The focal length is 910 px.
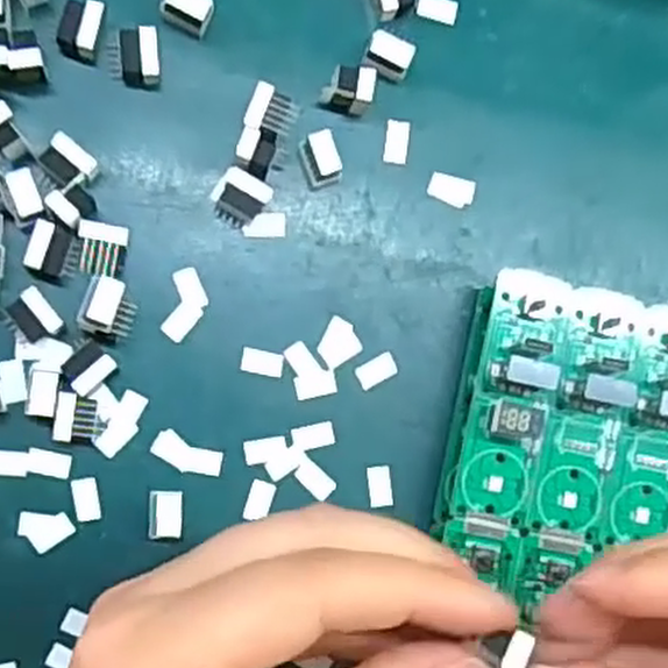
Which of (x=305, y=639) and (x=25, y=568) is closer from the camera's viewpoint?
(x=305, y=639)

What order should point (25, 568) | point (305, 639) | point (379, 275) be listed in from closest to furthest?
point (305, 639), point (25, 568), point (379, 275)

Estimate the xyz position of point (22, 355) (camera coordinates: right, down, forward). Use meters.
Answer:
(-0.084, 0.006, 0.245)

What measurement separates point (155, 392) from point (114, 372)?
1.2 centimetres

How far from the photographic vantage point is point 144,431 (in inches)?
9.78

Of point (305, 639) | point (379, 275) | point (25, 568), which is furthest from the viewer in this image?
point (379, 275)

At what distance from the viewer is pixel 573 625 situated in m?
0.183

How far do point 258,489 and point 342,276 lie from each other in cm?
6.5

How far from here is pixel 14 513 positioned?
24.0cm

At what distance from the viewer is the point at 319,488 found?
0.835 feet

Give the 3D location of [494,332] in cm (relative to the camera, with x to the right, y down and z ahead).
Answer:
(4.4, 0.0, 25.1)

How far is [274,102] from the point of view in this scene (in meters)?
0.256

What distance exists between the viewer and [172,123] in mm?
260

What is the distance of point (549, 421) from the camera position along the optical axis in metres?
0.251

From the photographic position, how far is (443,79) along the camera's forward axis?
270mm

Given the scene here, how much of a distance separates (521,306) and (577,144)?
0.186 ft

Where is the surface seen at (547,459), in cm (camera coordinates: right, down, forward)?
(5.9, 3.5, 25.0)

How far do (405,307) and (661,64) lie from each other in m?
0.107

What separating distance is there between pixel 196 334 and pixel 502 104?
4.37 inches

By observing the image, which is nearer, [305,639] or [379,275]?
[305,639]

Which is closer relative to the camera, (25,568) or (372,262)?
(25,568)

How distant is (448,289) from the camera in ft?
0.876

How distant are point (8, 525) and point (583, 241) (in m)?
0.183
